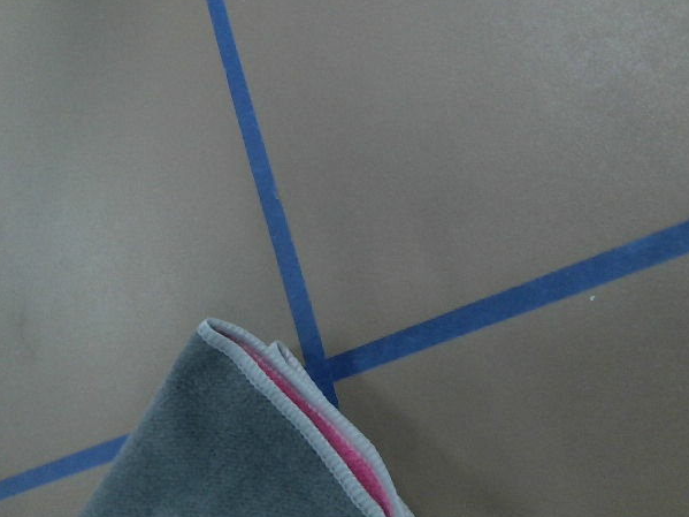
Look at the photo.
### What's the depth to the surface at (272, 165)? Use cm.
Estimated at 29.8 centimeters.

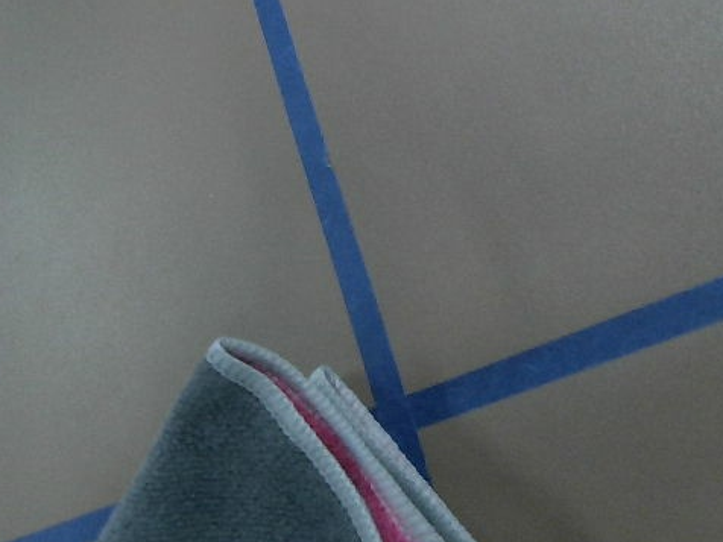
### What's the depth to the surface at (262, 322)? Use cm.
Estimated at 23.2 centimeters.

